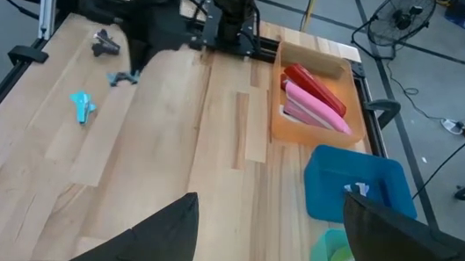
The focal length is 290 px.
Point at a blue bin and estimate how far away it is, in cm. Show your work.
Pixel: (338, 167)
Endpoints: (304, 185), (405, 179)
Size in the image = sqrt((405 - 304)**2 + (185 - 179)**2) = 101 px
Actual size ~ 19.6 cm
Depth = focal length * actual size / size in the image = 290 * 19.6 / 101 = 56.3 cm
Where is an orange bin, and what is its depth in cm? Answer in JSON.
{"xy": [329, 67], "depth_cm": 72.1}
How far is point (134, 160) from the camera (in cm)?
48.5
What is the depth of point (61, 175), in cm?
43.8
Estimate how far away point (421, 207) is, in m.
1.723
